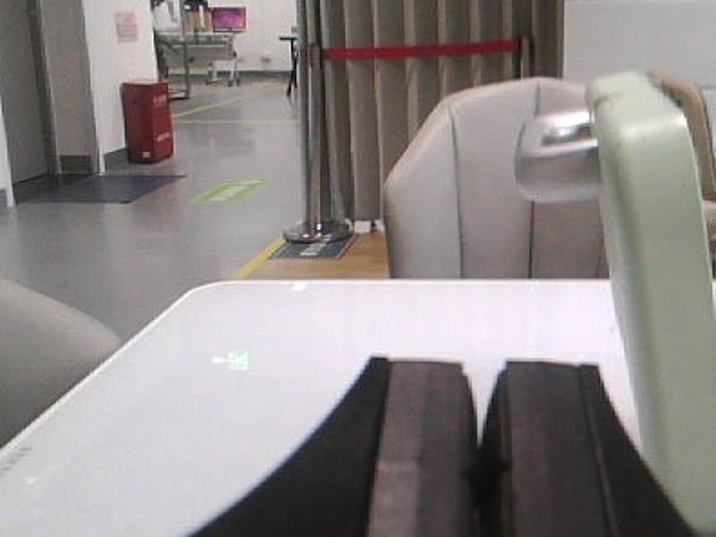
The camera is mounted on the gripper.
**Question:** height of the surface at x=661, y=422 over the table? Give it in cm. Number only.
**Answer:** 13.2

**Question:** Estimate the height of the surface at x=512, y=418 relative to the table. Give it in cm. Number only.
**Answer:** 24.0

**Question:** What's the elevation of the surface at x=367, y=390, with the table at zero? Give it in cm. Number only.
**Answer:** 24.0

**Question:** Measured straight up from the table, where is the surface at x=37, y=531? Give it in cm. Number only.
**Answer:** 0.0

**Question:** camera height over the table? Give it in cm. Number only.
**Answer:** 28.4

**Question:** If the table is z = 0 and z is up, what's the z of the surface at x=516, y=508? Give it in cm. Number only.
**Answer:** 23.8

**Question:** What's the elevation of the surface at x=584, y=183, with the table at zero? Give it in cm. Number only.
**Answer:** 21.3

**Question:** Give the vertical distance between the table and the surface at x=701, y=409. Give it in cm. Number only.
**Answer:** 13.9

